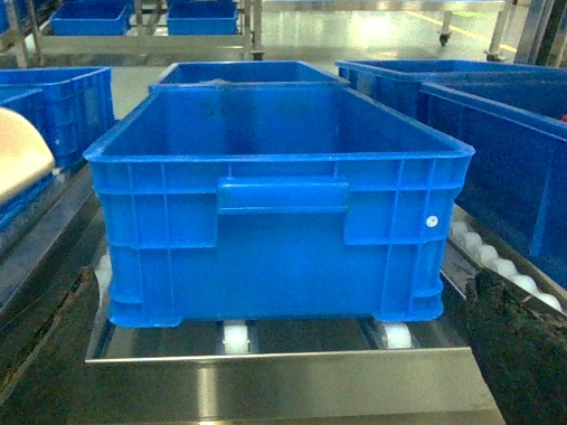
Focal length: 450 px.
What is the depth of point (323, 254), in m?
0.383
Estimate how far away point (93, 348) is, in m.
0.399
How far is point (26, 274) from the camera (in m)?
0.457
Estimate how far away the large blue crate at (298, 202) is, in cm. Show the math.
Physical size: about 28.8 cm
Endpoints: (103, 207), (453, 199)
Apparent size = sqrt((453 - 103)^2 + (207 - 199)^2) = 350 px
Distance from the camera = focal length * physical size / apparent size = 450 * 28.8 / 350 = 37.0 cm
